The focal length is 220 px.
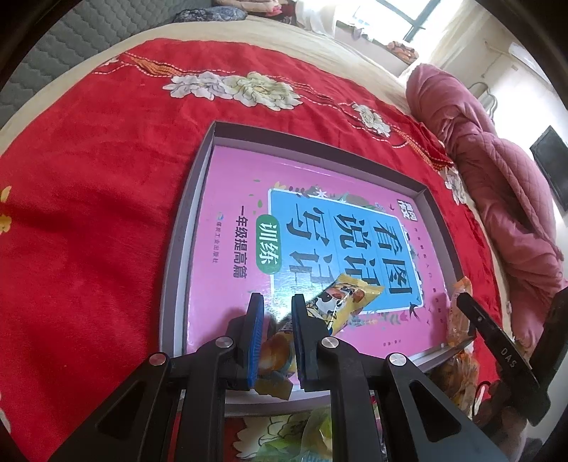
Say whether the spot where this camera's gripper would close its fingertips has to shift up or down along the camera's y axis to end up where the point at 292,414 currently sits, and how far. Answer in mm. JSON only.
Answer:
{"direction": "down", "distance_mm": 73}

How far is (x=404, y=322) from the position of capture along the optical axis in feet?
0.57

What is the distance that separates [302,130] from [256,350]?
26.0 centimetres

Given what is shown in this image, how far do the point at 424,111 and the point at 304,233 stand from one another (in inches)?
28.45

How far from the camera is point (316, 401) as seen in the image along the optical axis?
0.10 m

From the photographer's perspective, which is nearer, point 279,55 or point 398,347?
point 398,347

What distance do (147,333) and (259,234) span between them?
10.9 centimetres

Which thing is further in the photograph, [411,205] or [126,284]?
[411,205]

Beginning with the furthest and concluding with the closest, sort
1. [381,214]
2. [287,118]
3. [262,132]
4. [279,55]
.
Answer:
[279,55], [287,118], [381,214], [262,132]

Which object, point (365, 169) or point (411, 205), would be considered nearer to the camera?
point (365, 169)

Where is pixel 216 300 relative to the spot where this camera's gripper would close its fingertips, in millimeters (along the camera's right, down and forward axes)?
(-40, 2, 4)

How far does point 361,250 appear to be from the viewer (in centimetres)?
19.6

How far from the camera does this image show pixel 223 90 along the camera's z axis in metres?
0.25

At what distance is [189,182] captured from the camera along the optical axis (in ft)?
0.45

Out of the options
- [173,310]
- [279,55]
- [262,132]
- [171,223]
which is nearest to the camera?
[173,310]

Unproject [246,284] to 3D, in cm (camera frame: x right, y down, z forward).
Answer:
(-2.3, 2.8, 14.6)

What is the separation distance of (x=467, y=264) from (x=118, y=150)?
1.589 ft

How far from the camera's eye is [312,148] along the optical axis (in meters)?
0.22

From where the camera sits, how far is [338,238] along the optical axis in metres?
0.19

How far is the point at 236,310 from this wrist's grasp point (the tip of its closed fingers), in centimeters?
2.9

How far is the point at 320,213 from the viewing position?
0.660ft

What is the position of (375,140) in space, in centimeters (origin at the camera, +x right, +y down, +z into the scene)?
(16.3, -17.5, 31.6)

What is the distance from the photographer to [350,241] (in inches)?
7.73

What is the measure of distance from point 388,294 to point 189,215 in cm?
18.1

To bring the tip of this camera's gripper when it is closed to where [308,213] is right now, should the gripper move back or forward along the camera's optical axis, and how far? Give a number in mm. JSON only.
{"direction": "forward", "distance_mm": 66}

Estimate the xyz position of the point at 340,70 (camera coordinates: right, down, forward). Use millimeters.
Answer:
(196, -558, 526)

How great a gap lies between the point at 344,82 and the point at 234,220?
51.3 cm
